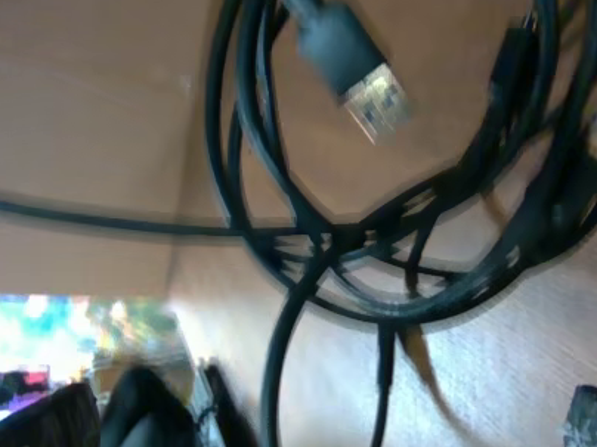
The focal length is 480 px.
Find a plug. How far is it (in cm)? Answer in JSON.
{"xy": [339, 47], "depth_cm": 12.8}
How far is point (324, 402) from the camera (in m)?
0.355
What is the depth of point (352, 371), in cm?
32.6
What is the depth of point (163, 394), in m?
1.664
